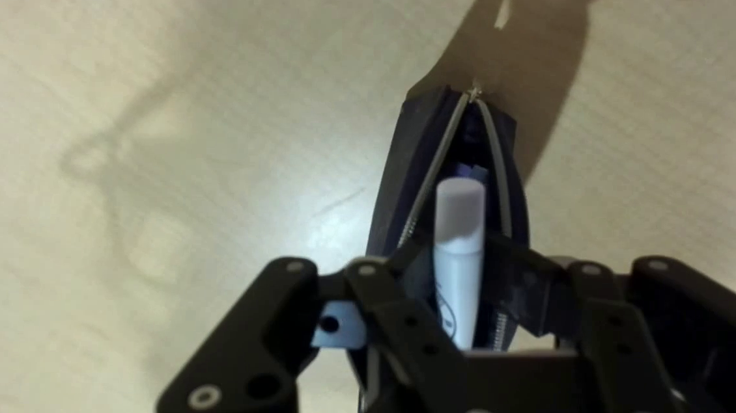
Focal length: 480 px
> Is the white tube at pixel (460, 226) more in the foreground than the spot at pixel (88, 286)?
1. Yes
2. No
1.
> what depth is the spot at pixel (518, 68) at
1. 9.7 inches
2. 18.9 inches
1.
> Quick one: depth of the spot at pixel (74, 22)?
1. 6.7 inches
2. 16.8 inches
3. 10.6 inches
3.
